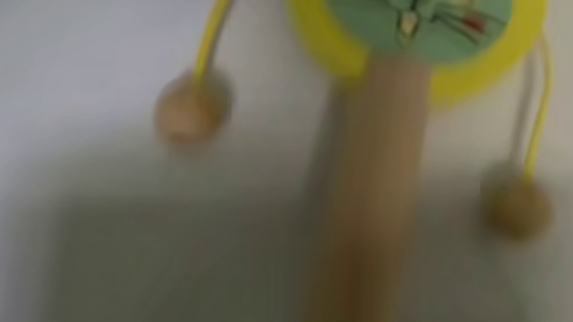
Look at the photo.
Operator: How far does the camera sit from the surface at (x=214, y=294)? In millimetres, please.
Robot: Approx. 104 mm
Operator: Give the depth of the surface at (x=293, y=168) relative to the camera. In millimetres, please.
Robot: Approx. 108 mm
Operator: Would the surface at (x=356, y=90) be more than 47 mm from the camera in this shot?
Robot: Yes
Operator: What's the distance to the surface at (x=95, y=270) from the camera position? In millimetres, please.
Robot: Approx. 104 mm
